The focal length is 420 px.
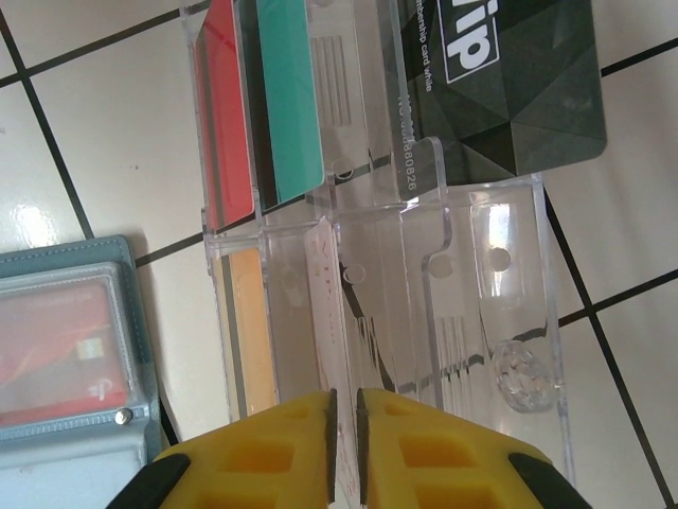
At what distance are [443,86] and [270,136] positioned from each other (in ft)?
0.21

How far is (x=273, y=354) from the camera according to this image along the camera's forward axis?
0.459 feet

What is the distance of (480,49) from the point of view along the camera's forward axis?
99mm

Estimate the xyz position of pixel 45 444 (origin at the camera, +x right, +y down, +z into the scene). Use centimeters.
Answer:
(-12.5, 7.9, 17.6)

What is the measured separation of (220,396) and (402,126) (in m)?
0.14

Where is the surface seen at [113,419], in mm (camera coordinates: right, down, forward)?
(-97, 69, 178)

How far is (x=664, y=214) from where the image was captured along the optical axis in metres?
0.19

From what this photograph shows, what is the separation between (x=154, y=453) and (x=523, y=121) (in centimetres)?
18.8

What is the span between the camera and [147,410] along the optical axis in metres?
0.18

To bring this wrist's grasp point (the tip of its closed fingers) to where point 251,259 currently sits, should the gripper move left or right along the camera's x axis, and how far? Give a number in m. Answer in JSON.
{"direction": "left", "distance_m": 0.033}

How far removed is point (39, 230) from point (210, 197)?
8.1cm

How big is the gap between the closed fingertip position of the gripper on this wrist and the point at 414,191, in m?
0.06

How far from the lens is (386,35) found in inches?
4.70

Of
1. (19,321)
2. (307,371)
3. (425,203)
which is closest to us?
(425,203)

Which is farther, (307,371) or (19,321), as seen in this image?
(19,321)

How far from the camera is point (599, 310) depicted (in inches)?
7.55

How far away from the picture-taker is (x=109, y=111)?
189 mm

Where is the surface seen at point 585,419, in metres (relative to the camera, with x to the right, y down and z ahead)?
(0.114, 0.074, 0.191)

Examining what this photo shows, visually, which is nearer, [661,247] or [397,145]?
[397,145]

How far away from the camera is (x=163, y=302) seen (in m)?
0.19

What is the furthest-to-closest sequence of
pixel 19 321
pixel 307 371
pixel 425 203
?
pixel 19 321, pixel 307 371, pixel 425 203

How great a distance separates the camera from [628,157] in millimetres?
192

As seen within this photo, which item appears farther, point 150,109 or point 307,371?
point 150,109

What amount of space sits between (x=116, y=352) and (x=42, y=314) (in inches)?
1.38

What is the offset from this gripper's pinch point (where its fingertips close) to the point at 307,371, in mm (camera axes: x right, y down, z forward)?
(-13, 5, 52)

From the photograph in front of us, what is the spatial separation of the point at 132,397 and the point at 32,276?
6.7 cm

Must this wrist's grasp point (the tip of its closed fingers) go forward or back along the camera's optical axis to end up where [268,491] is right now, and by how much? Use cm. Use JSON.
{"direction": "back", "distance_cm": 3.7}
